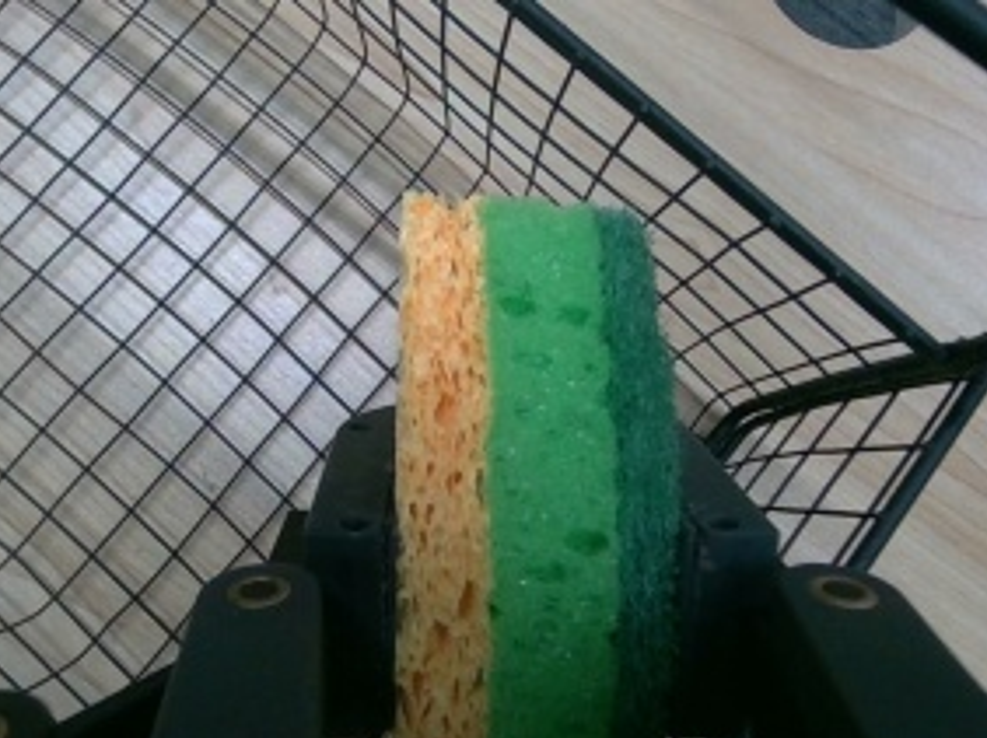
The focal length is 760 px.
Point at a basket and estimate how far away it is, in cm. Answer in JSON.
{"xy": [50, 211], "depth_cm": 17.8}
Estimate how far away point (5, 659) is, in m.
0.17
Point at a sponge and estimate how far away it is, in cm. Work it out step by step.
Pixel: (540, 505)
Opposite edges: (400, 515), (676, 523)
Apparent size = √((676 - 400)² + (523 - 515)²) = 276 px
Physical size ≈ 2.7 cm
Depth = focal length · physical size / apparent size = 760 · 2.7 / 276 = 7.4 cm
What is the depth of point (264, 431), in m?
0.18
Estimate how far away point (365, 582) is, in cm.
7.5
